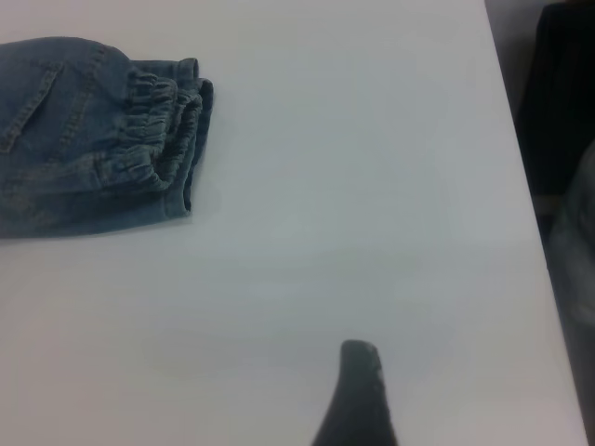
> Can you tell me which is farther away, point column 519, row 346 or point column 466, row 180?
point column 466, row 180
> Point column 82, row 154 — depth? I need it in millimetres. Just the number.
494
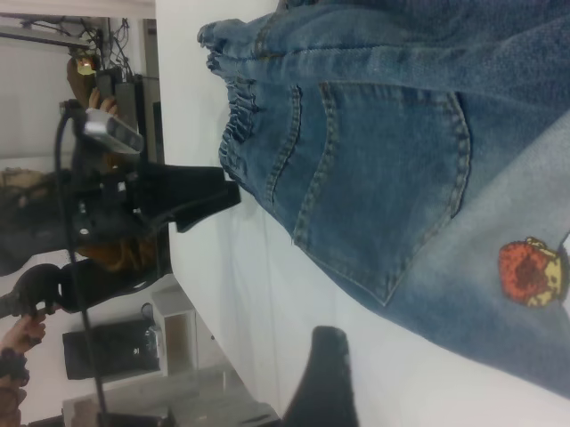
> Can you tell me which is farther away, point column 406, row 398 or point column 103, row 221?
point column 103, row 221
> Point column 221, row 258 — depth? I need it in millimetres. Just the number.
677
